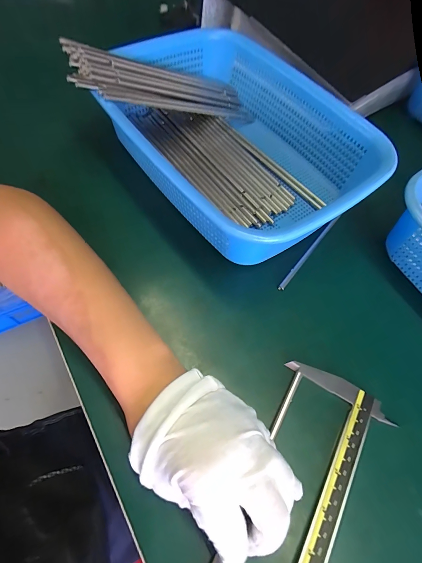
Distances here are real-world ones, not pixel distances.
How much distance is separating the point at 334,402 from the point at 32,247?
257 mm

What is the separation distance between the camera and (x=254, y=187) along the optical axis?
344mm

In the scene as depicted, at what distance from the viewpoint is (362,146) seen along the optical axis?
31.2cm

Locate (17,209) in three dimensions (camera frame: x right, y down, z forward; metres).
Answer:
(-0.145, -0.054, 0.231)

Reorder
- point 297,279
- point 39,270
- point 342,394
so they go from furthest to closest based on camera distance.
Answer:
point 297,279, point 342,394, point 39,270

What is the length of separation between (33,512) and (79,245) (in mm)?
261

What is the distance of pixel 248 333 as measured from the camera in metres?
0.271

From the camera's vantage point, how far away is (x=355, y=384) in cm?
25.4

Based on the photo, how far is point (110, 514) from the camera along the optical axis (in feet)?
1.192

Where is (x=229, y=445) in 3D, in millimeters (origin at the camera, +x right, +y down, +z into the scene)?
(11, 91, 171)

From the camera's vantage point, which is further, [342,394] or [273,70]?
[273,70]

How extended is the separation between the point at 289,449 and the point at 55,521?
9.21 inches

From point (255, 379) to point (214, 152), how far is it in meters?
0.266

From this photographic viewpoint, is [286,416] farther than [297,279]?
No

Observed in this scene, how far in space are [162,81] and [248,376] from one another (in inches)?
11.99

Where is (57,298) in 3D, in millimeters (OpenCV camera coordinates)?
(-107, 12, 216)

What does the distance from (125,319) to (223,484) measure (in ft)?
0.393

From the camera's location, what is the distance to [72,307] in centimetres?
21.3

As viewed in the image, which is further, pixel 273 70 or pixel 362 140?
pixel 273 70

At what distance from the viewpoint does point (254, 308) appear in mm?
283

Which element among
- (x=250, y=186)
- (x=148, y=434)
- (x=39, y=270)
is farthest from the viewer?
(x=250, y=186)

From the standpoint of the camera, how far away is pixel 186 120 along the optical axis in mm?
389

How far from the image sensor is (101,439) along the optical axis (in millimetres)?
223
